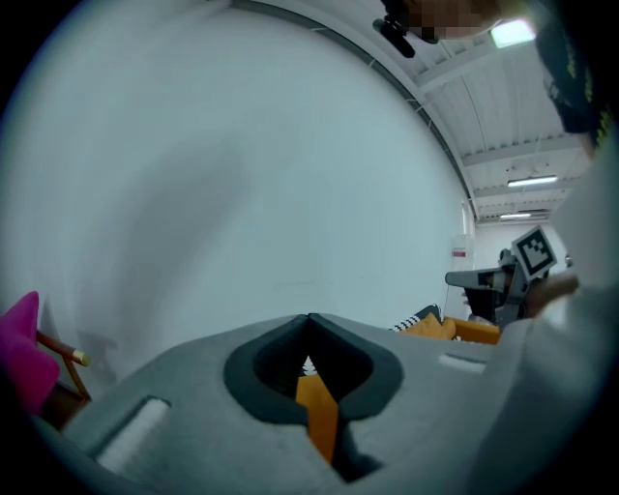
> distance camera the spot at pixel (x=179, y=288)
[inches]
11.0 inches from the camera.
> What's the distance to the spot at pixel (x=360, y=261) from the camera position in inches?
The camera is 21.5 inches from the spot at pixel (x=360, y=261).
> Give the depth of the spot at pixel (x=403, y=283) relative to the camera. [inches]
It's 28.2 inches away.
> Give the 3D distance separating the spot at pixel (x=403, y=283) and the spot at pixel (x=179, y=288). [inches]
37.5 inches or so.
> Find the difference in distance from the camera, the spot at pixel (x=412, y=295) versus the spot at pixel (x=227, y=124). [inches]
Just about 18.3 inches.
